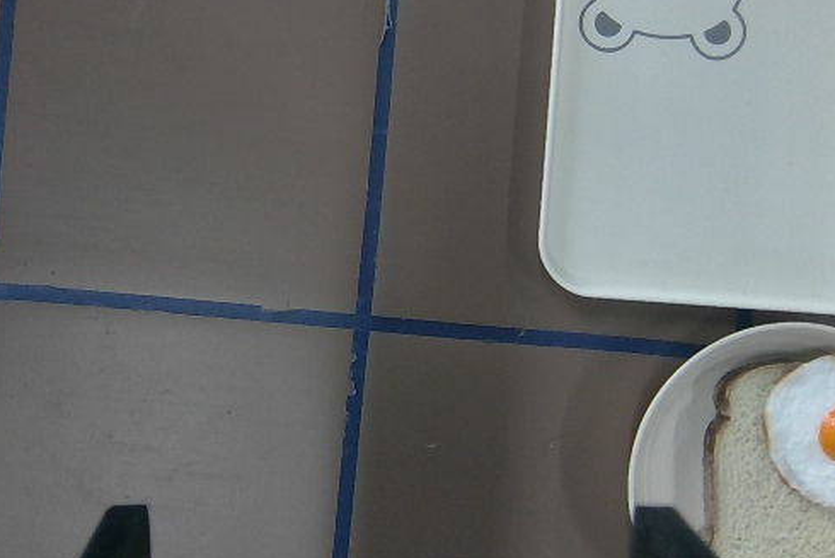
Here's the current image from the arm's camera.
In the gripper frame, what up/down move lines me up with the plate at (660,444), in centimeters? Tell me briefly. Shift 10.3 centimeters down.
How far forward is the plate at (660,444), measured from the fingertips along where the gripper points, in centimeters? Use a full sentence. Only counting the approach direction, the plate at (660,444) is forward of the fingertip plane by 32.1 centimeters.
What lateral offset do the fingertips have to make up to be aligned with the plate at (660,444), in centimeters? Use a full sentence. The side-to-side move that centers the gripper on the plate at (660,444) is 19.7 centimeters to the right.
